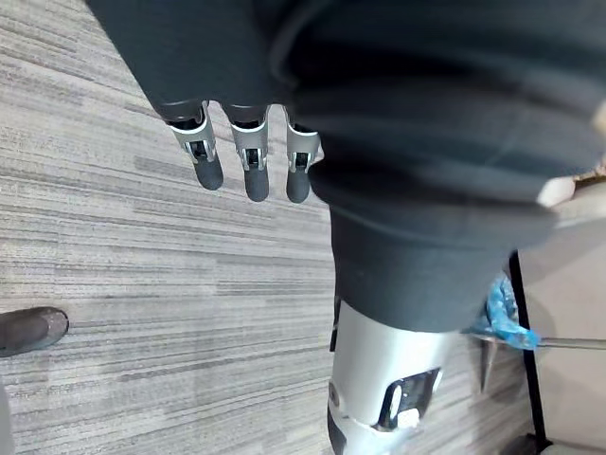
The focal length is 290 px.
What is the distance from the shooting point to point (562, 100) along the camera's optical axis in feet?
0.163

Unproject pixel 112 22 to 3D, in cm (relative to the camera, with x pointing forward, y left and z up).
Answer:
(6.5, 4.5, 4.9)

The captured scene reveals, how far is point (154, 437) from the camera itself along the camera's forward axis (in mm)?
530

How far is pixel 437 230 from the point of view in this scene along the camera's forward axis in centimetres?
5.5

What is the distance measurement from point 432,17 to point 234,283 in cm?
64.4

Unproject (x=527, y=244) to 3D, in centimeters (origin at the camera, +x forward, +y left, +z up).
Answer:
(6.5, -4.9, -0.2)

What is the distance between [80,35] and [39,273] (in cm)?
44.2

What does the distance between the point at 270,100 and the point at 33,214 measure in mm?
578

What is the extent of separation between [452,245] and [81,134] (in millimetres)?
662

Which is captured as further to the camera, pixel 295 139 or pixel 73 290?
pixel 73 290

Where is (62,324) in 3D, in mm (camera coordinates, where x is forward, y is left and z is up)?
(473, 409, -145)

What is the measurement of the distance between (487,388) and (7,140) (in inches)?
67.39

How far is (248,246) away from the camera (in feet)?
2.213

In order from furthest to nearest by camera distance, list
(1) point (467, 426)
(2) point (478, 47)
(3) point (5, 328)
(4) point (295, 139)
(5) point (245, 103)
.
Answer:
(1) point (467, 426), (3) point (5, 328), (4) point (295, 139), (5) point (245, 103), (2) point (478, 47)

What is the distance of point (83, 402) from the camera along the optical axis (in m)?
0.479

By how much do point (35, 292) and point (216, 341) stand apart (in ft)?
1.031

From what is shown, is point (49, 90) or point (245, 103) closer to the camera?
point (245, 103)

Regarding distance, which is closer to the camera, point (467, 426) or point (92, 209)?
point (92, 209)

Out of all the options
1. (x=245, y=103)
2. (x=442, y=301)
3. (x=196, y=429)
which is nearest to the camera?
(x=442, y=301)

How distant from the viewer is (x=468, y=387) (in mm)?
1169

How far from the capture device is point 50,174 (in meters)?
0.485

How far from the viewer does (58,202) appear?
487 mm

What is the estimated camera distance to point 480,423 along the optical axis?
46.37 inches
